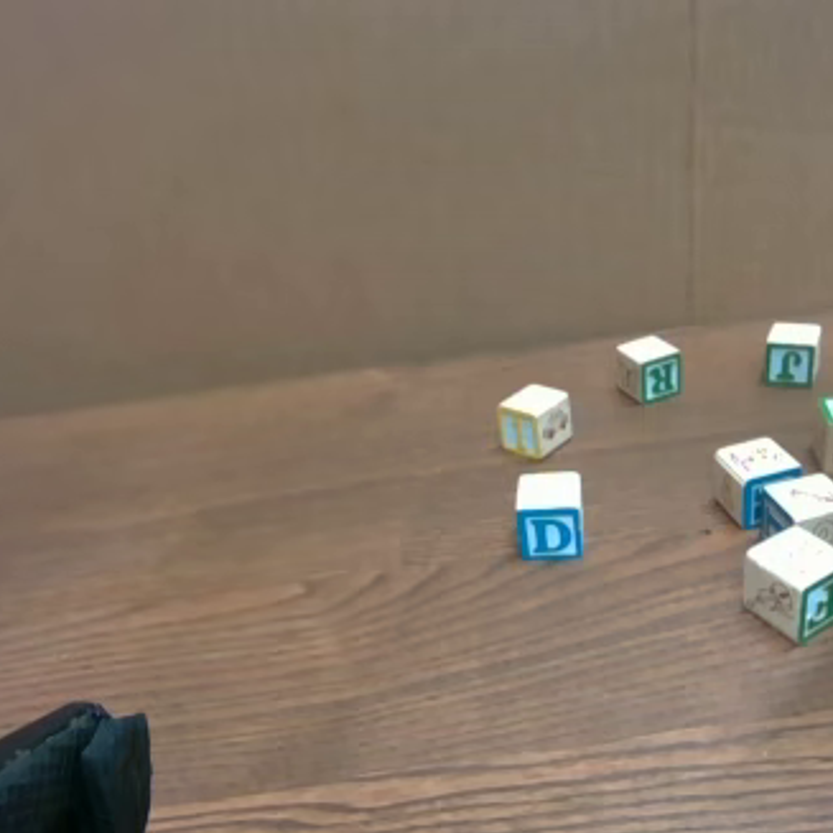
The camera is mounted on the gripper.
> Grasp planning: width of the blue-faced cube @ (548,492)?
0.029 m
> Which of the two, the blue-faced cube @ (548,492) or the animal-picture cube @ (650,357), is further from the camera?
The animal-picture cube
